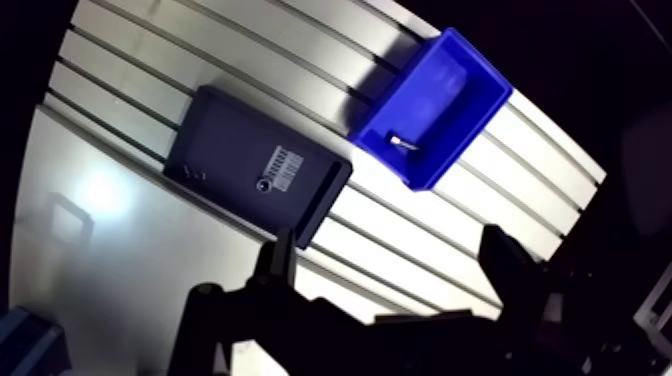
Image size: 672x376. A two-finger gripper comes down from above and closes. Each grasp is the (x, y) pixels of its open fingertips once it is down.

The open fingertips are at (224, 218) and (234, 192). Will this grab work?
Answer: Yes

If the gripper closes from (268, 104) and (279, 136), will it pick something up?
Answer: No

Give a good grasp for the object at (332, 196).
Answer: [[274, 133], [285, 114]]

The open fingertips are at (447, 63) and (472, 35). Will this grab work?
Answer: Yes

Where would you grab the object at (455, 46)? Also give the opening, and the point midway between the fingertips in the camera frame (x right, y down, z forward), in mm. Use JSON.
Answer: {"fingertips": [[385, 62], [422, 91]], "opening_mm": 52, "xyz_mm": [91, -127, 403]}

